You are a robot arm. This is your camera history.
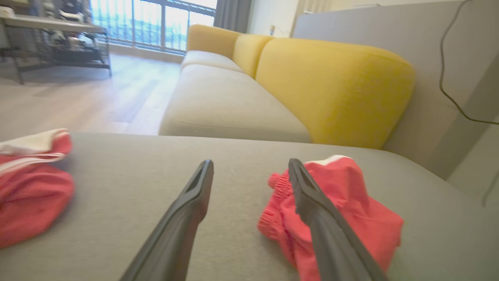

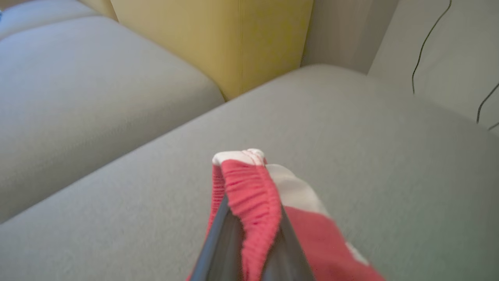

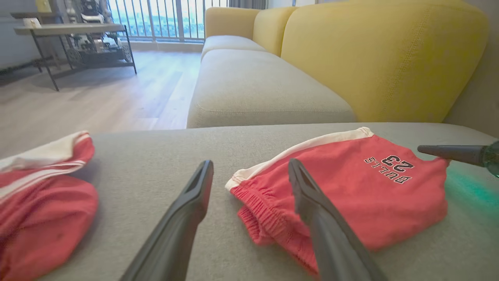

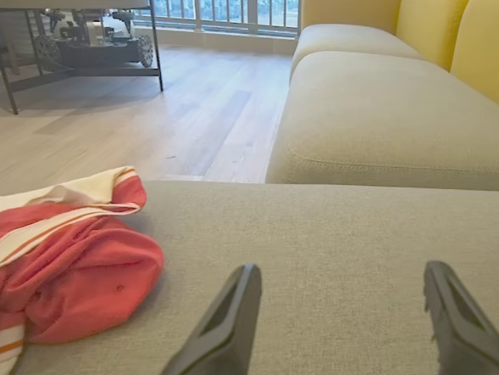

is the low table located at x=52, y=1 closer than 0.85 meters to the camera No
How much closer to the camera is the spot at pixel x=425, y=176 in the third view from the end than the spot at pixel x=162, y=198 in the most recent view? 0.207 meters
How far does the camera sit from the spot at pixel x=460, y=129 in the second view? Roughly 0.338 meters
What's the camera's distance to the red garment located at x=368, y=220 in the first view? Roughly 0.221 meters
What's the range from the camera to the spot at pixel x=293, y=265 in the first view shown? Roughly 0.218 meters
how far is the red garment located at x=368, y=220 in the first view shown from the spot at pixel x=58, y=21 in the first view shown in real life Roughly 2.534 meters
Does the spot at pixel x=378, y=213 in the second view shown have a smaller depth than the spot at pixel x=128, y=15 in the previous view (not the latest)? Yes
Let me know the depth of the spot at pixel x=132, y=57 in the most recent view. Roughly 2.899 meters
